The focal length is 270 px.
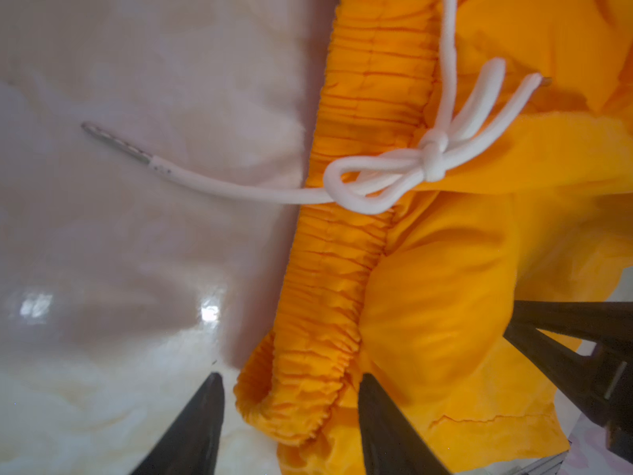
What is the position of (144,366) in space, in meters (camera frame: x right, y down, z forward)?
(-0.069, 0.048, 0.100)

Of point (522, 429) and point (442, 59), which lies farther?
point (522, 429)

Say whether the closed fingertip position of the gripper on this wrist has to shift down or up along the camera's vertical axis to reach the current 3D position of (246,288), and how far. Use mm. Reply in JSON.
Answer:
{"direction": "up", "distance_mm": 30}

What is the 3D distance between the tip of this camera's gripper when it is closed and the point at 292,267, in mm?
41

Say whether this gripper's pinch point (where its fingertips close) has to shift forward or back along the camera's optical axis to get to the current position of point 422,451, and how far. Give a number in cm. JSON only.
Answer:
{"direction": "back", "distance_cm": 3.0}

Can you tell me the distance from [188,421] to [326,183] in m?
0.074

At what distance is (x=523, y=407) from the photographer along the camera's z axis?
0.325 meters

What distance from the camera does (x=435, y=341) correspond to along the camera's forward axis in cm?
10.2

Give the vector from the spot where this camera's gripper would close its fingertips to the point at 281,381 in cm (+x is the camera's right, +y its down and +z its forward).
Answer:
(-0.3, 0.0, 0.5)

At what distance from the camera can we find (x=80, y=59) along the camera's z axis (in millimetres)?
68

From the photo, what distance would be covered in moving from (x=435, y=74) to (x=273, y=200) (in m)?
0.071

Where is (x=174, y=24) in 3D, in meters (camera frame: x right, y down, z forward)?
(-0.044, -0.061, 0.077)

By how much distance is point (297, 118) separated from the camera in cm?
10.6

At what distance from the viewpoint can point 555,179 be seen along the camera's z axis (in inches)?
4.44

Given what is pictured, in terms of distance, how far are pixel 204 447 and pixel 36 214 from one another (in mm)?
81

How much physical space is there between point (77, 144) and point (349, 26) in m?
0.093

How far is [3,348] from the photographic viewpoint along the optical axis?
7.5 centimetres

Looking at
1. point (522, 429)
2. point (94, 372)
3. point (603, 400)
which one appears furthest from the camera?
point (522, 429)

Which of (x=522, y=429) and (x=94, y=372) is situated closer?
(x=94, y=372)

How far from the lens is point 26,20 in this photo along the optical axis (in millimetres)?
61

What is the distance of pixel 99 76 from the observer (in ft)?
0.234

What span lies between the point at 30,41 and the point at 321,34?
89mm

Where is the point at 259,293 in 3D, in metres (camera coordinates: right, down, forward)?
(-0.027, 0.024, 0.119)

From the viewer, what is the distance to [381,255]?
4.14 inches

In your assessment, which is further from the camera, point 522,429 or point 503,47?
point 522,429

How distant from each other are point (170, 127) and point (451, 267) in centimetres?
10.9

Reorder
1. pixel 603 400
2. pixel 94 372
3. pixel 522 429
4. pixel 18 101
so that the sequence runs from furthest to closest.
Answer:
pixel 522 429, pixel 603 400, pixel 94 372, pixel 18 101
